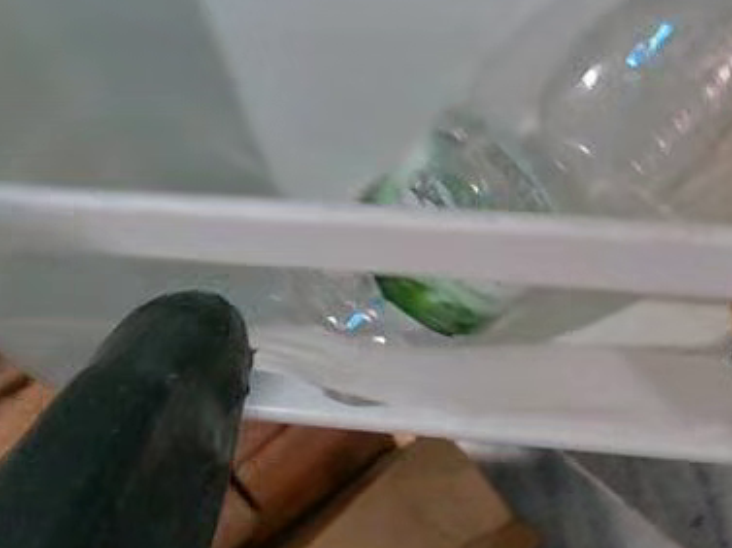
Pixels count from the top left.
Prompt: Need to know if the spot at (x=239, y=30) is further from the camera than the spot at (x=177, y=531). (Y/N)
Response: Y.

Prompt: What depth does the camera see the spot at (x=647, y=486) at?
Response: Roughly 57.0 cm.

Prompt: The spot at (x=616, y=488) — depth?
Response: Depth: 57.3 cm.

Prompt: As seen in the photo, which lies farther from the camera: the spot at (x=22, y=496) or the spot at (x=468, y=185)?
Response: I'd go with the spot at (x=468, y=185).

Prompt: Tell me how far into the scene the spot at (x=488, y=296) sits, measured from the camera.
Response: Around 21.9 cm.

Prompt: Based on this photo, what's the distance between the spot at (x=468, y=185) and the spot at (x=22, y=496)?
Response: Around 17.4 cm.

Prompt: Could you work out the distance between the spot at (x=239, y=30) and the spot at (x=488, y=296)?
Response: I'd say 11.9 cm.

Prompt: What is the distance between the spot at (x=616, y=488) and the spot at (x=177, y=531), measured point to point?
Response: Roughly 55.6 cm in a straight line.

